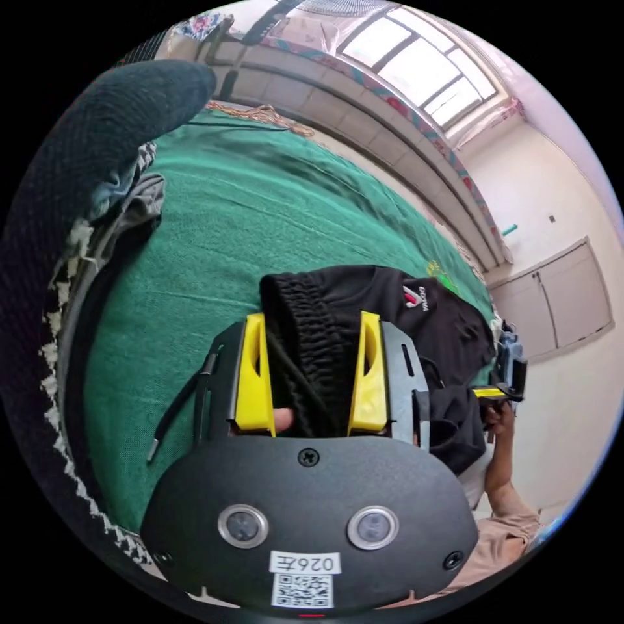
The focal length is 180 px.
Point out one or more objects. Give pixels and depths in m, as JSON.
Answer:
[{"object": "green textured bed cover", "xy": [214, 214], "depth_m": 0.231}]

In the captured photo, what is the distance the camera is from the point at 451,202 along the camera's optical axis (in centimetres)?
131.4

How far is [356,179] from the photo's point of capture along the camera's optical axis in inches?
17.41

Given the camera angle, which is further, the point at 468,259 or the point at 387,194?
the point at 468,259

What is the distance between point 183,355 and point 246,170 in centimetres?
36.9

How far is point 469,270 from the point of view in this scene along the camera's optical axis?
2.707ft

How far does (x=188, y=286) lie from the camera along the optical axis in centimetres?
18.8

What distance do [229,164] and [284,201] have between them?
0.16 metres

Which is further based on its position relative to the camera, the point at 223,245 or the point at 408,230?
the point at 408,230

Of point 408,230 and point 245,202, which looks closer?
point 245,202

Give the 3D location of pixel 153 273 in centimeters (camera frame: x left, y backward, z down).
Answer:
(19.7, -17.0, -5.5)

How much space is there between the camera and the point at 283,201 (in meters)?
0.30

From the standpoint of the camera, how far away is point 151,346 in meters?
0.15

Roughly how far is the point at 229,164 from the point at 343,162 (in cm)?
37.8

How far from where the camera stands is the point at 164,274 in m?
0.18

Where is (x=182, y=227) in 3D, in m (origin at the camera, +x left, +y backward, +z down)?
(0.185, -0.201, -0.128)

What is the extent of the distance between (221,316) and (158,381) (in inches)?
4.12

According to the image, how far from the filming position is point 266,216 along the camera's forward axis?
0.27 metres
